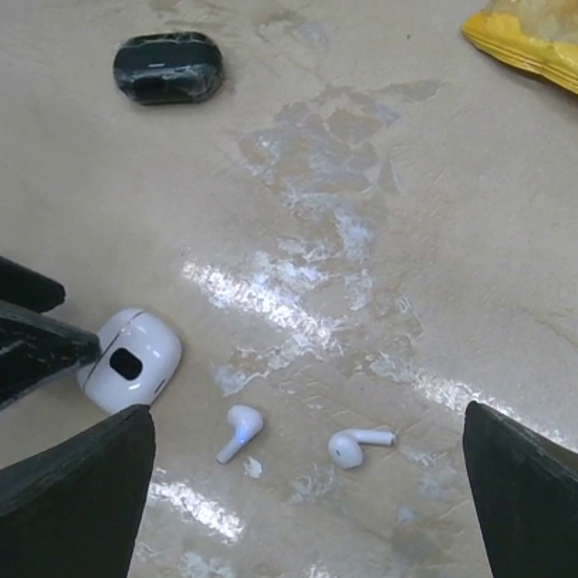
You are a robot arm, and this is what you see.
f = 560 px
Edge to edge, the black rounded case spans four centimetres.
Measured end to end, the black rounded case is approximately six centimetres.
